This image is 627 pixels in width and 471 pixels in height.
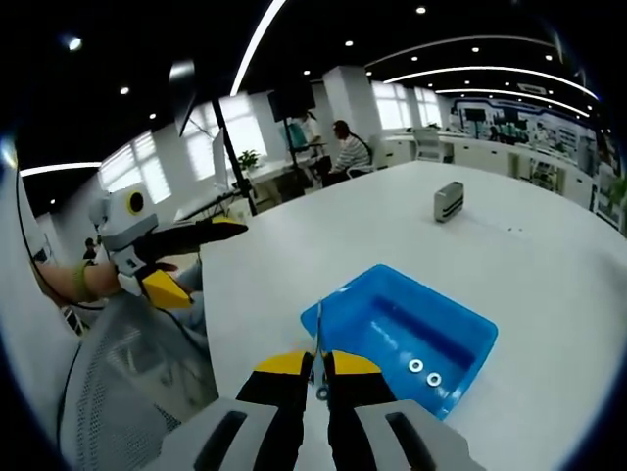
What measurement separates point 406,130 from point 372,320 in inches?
236.31

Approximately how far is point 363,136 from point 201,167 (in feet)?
10.256

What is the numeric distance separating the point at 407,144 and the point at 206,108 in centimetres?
372.2

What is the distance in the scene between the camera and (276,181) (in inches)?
102.86

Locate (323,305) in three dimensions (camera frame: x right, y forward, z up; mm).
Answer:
(8, 217, -58)

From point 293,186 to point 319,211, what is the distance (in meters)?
2.156

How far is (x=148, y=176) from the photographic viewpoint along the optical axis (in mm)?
2869

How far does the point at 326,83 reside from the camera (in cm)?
306.0

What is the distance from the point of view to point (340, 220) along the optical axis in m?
0.515

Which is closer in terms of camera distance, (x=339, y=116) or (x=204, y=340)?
(x=204, y=340)

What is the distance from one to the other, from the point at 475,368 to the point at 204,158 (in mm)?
4361

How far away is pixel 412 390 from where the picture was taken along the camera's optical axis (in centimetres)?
14.9

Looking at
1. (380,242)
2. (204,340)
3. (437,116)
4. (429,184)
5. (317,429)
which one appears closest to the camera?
(317,429)

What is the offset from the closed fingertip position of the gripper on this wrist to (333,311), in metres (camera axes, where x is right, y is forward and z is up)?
(0.016, 0.101, -0.006)

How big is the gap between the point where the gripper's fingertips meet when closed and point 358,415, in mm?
79

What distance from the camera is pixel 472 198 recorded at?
0.460m

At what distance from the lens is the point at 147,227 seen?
0.627 ft

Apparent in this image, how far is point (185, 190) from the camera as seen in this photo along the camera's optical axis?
3.354 m

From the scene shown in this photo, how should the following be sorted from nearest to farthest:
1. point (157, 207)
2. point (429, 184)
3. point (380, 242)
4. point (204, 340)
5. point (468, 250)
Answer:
1. point (204, 340)
2. point (468, 250)
3. point (380, 242)
4. point (429, 184)
5. point (157, 207)

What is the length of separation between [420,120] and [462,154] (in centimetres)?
413.0

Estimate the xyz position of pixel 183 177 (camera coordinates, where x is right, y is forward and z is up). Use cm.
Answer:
(-256.3, 324.1, 143.5)

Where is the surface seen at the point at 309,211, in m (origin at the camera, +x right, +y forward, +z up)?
(-0.021, 0.620, 0.120)

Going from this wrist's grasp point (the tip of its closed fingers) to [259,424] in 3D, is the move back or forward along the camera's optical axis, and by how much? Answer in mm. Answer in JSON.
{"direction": "back", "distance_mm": 82}

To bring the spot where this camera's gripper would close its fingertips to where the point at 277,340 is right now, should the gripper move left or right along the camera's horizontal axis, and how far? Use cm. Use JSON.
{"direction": "left", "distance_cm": 5.3}

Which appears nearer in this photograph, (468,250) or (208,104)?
(468,250)

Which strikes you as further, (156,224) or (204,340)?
(204,340)

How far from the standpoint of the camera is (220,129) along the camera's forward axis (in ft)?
2.055
